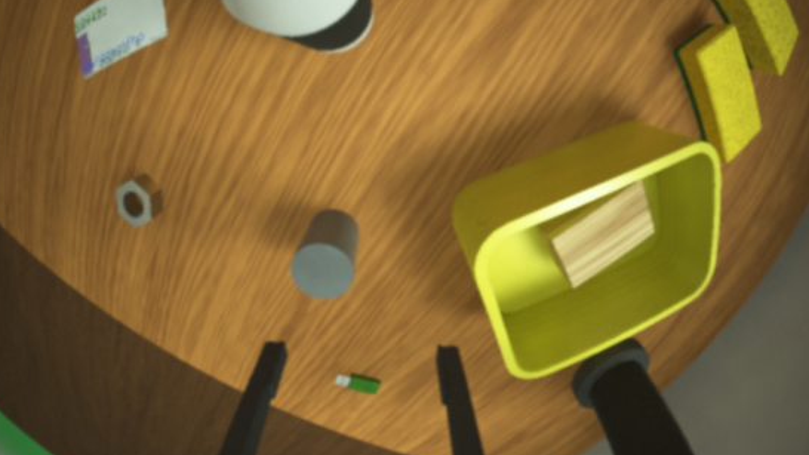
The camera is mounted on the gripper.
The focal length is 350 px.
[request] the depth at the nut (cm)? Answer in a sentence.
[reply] I'd say 21.0 cm.
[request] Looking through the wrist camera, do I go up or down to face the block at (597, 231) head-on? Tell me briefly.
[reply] Should be up.
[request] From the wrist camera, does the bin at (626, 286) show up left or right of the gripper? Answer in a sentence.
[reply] It's right for the bin.
